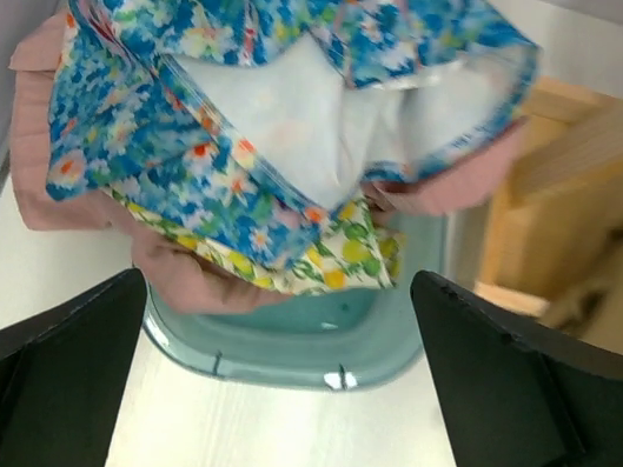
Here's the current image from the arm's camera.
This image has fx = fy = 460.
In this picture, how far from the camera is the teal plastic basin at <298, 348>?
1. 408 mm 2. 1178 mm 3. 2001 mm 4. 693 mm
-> 1.
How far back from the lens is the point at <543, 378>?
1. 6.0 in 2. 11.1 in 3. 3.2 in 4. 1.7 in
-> 3.
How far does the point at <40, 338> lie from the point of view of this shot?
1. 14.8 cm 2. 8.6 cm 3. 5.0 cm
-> 2.
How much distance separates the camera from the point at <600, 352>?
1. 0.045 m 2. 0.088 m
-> 2.
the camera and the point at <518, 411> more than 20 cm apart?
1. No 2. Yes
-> 1.
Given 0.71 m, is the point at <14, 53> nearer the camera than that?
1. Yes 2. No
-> 1.
